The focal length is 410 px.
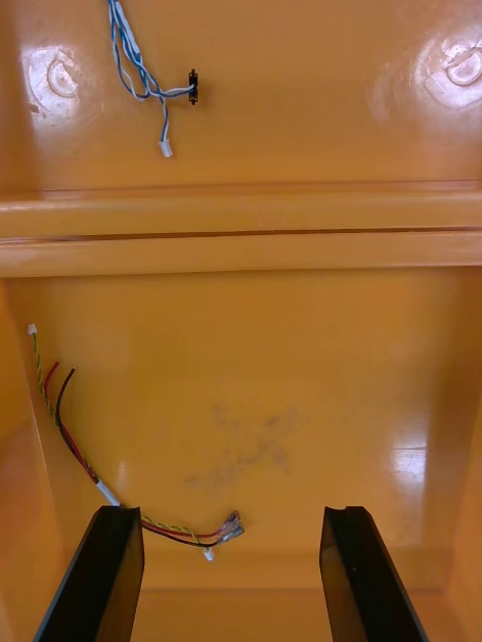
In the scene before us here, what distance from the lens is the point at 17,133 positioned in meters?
0.215

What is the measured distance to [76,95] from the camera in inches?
8.25

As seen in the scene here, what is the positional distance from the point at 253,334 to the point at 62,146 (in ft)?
0.496

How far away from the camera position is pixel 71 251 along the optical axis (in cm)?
17.2

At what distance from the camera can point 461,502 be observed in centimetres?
29.3

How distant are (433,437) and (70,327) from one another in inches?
9.86

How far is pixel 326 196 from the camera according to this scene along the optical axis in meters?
0.168

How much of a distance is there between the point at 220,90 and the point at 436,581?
380 millimetres

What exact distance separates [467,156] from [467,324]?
98 millimetres

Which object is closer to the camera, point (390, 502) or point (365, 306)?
point (365, 306)

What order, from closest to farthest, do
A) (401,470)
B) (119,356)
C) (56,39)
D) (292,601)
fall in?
1. (56,39)
2. (119,356)
3. (401,470)
4. (292,601)

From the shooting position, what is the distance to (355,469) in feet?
0.928

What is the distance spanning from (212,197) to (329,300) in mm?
107

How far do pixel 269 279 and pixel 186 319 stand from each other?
2.20 inches

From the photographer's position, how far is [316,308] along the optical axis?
0.246 metres

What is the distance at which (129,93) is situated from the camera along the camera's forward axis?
0.209 m

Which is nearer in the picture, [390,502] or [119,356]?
[119,356]

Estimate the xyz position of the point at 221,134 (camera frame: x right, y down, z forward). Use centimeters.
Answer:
(-1.0, -10.0, 21.6)

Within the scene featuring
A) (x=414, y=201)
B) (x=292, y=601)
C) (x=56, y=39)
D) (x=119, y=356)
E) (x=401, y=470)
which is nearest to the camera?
(x=414, y=201)

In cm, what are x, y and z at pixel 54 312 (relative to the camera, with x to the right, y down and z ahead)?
(-11.5, -0.5, 24.6)

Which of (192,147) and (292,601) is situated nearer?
(192,147)

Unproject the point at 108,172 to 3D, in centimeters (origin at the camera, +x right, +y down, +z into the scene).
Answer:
(-7.3, -8.2, 22.2)

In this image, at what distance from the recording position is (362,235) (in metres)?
0.170
